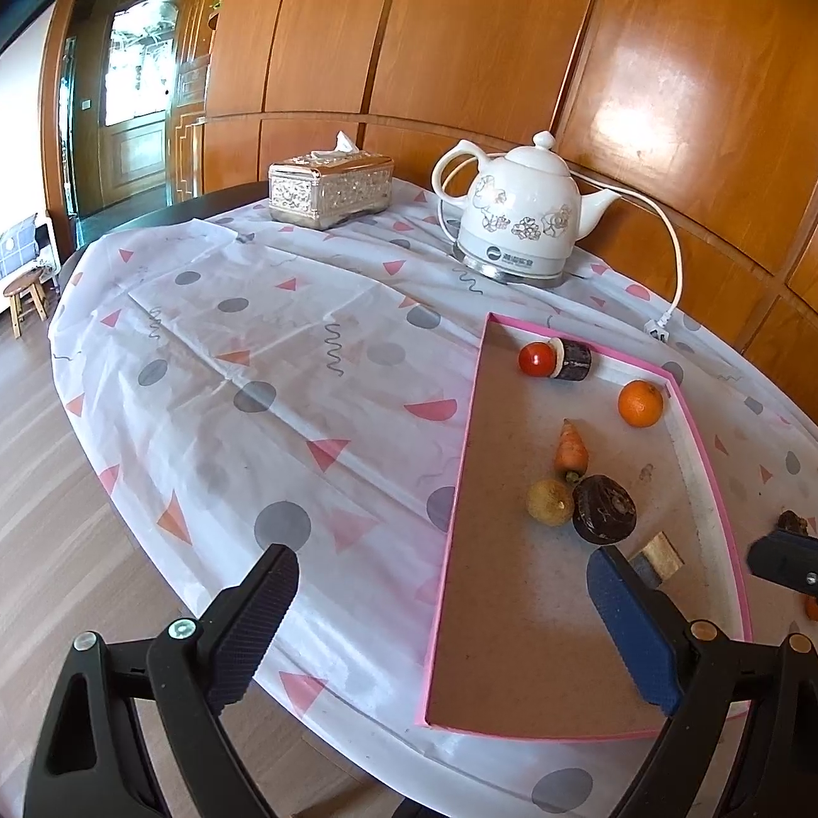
Question: check: width of the yellowish round fruit near (x=549, y=501) < 1.6 inches?
Answer: yes

Question: For this image, determine the depth of the tissue box near (x=332, y=189). Answer in inches.
Answer: roughly 17.5 inches

Question: I'm trying to tell which is farther from the camera, the dark cylinder near (x=572, y=360) or the carrot near (x=571, y=448).
Answer: the dark cylinder

